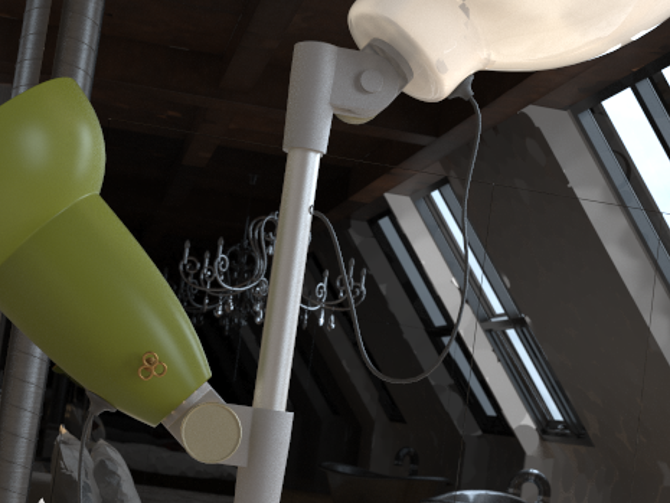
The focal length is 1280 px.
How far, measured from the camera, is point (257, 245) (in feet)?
14.8

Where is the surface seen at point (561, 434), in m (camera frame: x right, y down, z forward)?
(0.82, 0.67, 4.66)

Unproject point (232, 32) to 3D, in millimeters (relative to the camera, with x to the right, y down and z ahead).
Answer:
(-366, -779, 4568)

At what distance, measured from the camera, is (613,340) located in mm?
4739

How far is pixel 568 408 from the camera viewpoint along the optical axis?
4678 millimetres

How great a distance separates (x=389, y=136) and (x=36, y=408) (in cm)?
159

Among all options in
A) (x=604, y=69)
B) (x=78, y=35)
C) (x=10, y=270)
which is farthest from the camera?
(x=604, y=69)

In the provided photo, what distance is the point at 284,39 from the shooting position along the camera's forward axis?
461 cm

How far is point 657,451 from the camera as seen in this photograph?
4.73 metres

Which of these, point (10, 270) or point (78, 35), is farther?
point (78, 35)

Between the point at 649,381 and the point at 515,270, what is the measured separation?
0.65 meters

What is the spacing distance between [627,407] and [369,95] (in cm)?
403

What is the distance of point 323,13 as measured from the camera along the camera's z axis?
4.64 metres

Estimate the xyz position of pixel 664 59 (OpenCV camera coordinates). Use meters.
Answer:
(1.24, -0.72, 4.90)

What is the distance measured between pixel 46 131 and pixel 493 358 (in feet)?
12.9

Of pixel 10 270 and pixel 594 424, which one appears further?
pixel 594 424

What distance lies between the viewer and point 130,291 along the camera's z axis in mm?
824

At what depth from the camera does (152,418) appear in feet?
2.76

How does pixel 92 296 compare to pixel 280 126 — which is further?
pixel 280 126

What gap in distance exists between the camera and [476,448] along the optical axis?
4.59 metres

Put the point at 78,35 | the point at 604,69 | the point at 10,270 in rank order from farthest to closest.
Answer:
1. the point at 604,69
2. the point at 78,35
3. the point at 10,270

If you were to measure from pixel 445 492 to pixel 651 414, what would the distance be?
0.83 m

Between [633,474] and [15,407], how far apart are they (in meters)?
2.24
